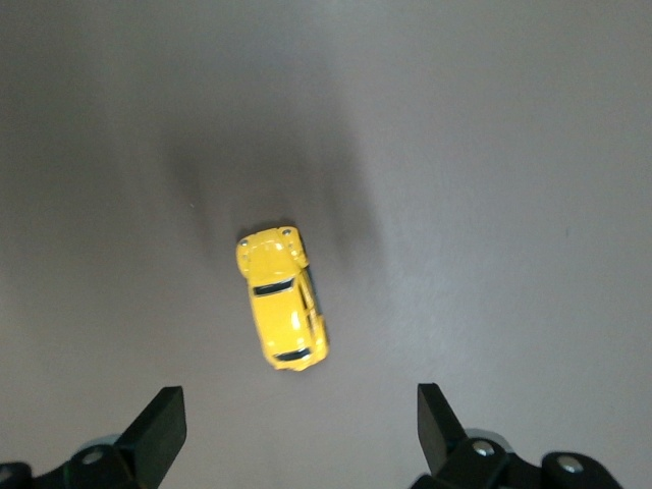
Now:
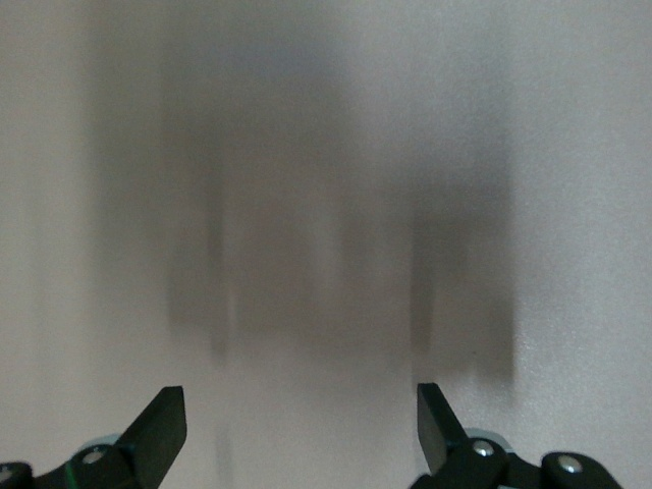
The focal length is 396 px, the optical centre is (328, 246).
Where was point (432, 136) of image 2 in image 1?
[369, 444]
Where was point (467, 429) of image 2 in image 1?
on the gripper
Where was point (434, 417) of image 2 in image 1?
on the gripper
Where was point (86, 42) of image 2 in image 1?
[143, 406]
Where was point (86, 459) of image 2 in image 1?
on the gripper
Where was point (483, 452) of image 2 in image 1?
on the gripper
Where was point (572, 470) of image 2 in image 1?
on the gripper
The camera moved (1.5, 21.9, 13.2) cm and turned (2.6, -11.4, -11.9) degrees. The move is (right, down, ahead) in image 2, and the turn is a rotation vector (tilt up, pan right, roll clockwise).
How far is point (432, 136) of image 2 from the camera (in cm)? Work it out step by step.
Same point in image 1: (369, 444)
Lens distortion: small
With the camera's turn undone = (369, 444) rotated by (-2.6, 11.4, 11.9) degrees = (406, 486)
Parallax in y = 486 - 136 = 350 px
Pixels from centre = 486 - 246 = 240 px
Depth = (focal length * move down - pixels from centre * move ahead) / parallax = (396 * 21.9 - 240 * 13.2) / 350 = (8672.4 - 3168) / 350 = 5504.4 / 350 = 15.7 cm
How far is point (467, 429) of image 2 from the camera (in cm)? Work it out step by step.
Same point in image 1: it moves with the camera, so can't triangulate
Depth: about 15.5 cm
